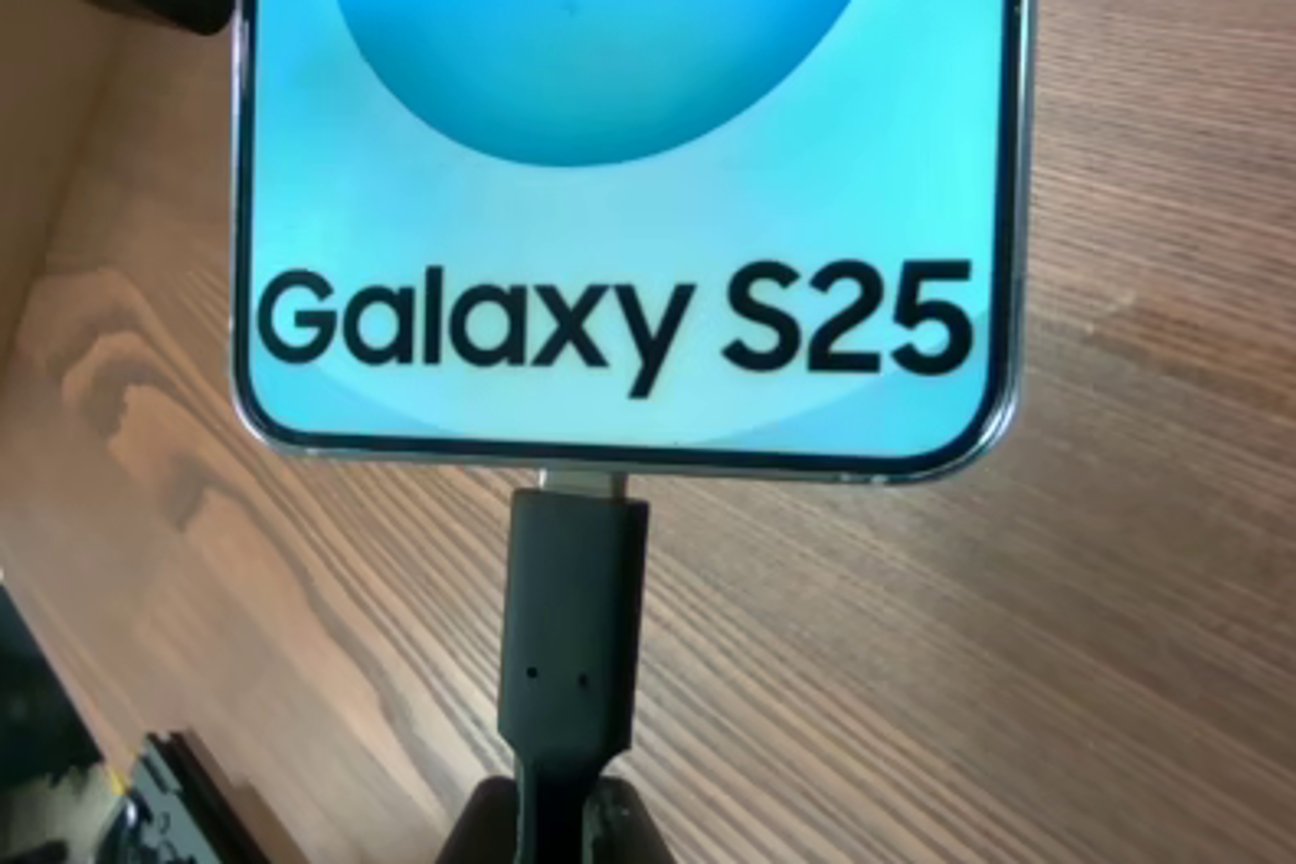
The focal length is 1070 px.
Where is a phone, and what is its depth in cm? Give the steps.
Position in the image: (630, 76)
Edge pixels: (238, 157), (1027, 167)
Apparent size = √((1027 − 238)² + (167 − 157)²) = 789 px
Physical size ≈ 6.7 cm
Distance = focal length × physical size ÷ apparent size = 1070 × 6.7 ÷ 789 = 9.1 cm
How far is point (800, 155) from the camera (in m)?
0.083
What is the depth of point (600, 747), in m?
0.091
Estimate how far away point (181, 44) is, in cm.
69.4
